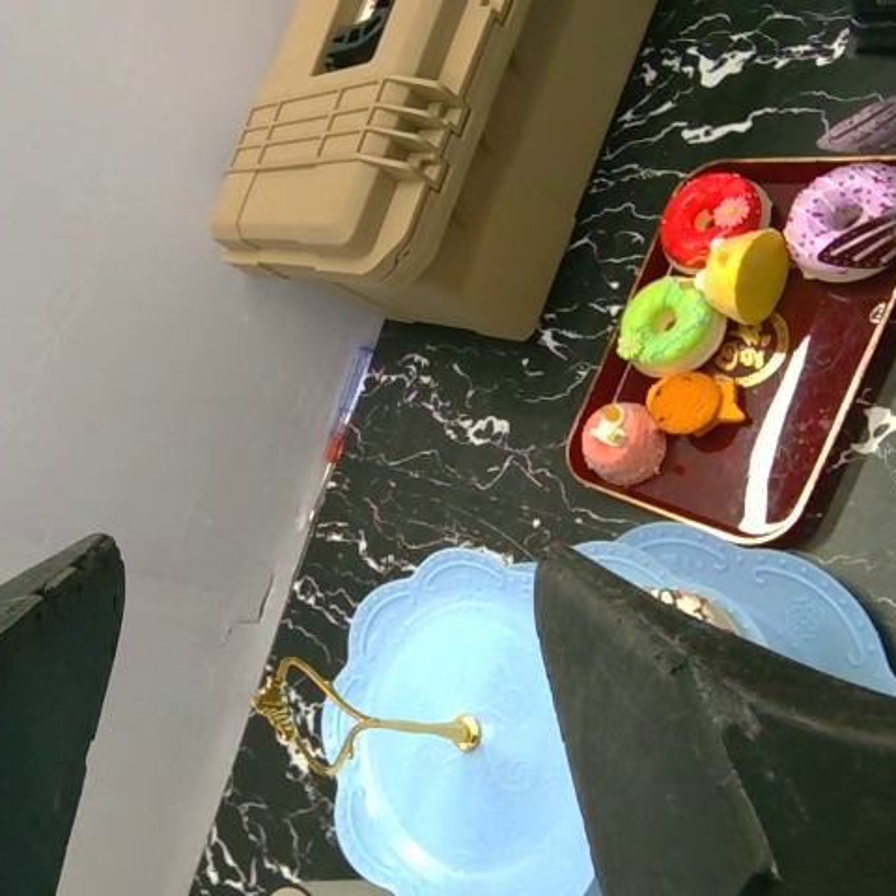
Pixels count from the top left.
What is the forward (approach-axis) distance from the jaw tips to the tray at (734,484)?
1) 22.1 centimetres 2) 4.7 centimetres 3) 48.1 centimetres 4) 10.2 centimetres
1)
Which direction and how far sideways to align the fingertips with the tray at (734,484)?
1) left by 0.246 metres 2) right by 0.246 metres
2)
